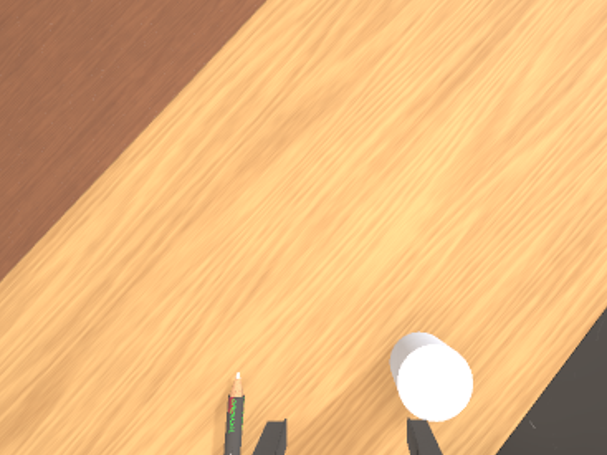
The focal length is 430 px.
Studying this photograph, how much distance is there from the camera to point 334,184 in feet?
0.96

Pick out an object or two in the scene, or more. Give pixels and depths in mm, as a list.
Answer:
- pen (232, 445): 270 mm
- cylinder (430, 376): 214 mm

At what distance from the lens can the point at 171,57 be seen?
4.151 feet

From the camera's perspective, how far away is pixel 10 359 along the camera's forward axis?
12.12 inches

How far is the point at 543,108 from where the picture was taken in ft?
0.92

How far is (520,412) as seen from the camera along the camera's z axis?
0.842ft

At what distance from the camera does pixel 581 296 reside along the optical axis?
0.26 meters
